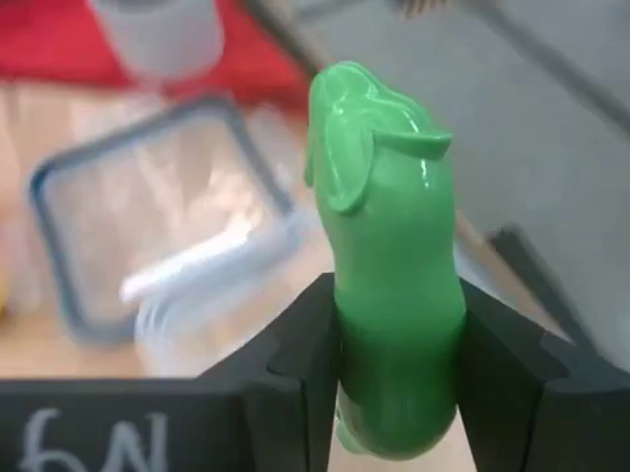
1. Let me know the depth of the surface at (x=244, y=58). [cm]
Roughly 38.7 cm.
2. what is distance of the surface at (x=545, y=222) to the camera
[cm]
About 123.4 cm.
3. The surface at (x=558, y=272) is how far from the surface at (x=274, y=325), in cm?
approx 128.5 cm
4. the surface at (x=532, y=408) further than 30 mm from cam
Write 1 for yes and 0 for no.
1
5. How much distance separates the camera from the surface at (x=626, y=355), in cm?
Roughly 102.9 cm from the viewpoint.
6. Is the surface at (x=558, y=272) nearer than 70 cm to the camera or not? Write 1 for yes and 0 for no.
0
